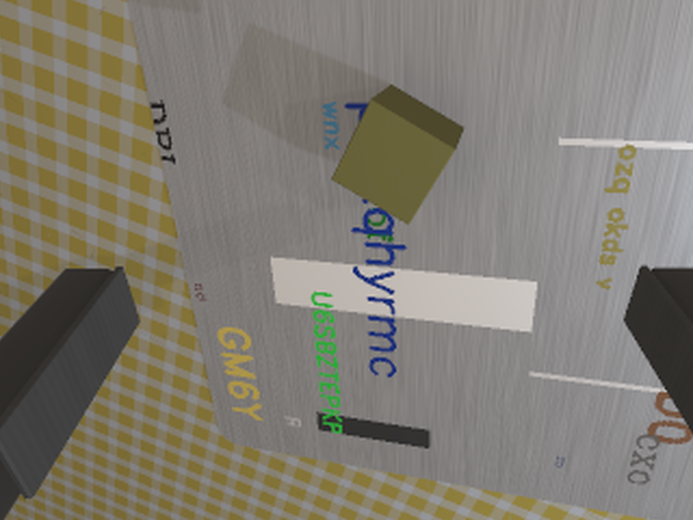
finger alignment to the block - 0.005 meters to the right / 0.003 meters up
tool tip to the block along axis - 0.074 meters
